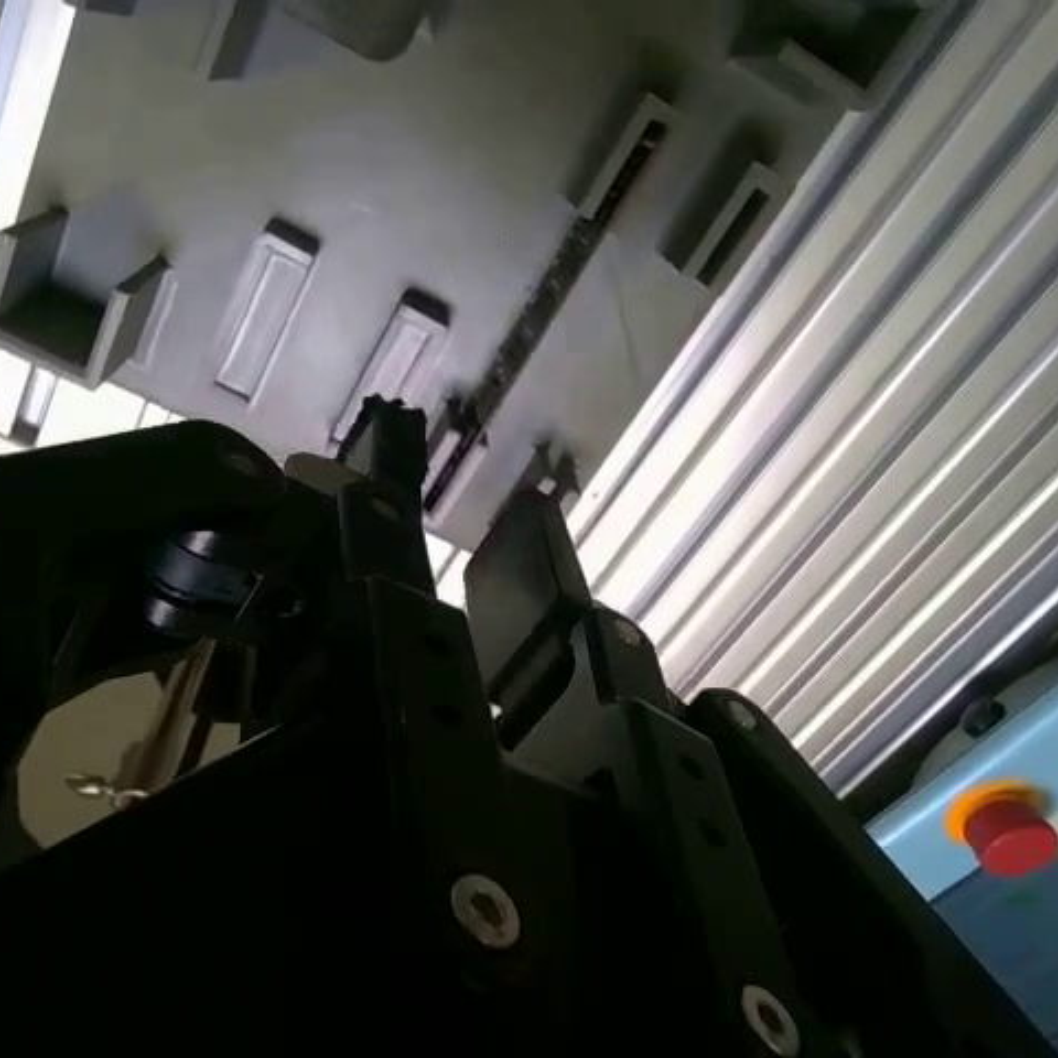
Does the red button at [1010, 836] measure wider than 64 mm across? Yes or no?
No
